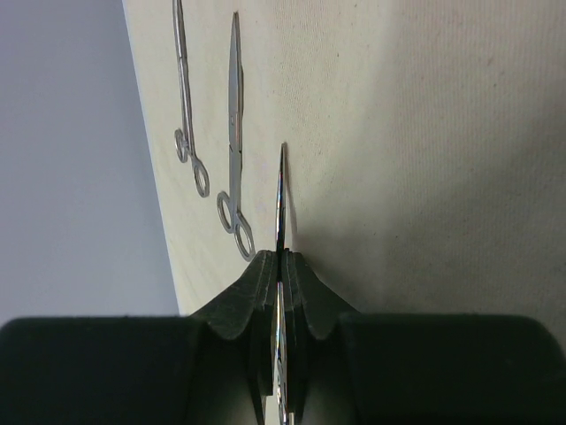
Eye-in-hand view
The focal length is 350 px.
Check: the spot at (x=432, y=207) nearer than 0.11m to camera?
1. Yes 2. No
Answer: 1
Check: the spot at (x=293, y=147) nearer than 0.062m to camera?
1. No 2. Yes
Answer: 1
Check: the spot at (x=27, y=48) nearer than 0.6m to camera?
1. No 2. Yes
Answer: 2
Check: the spot at (x=494, y=281) nearer than 0.04m to camera?
1. Yes 2. No
Answer: 2
